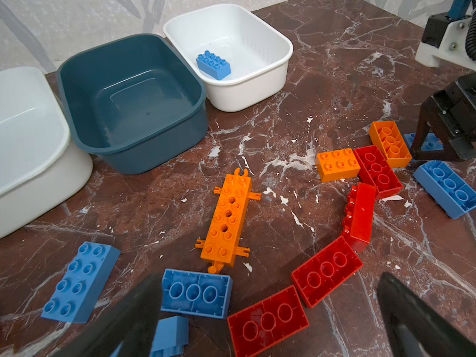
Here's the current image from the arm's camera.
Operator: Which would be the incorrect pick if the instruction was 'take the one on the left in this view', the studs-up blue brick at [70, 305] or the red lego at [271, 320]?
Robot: The red lego
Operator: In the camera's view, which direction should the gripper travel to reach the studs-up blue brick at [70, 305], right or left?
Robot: Left
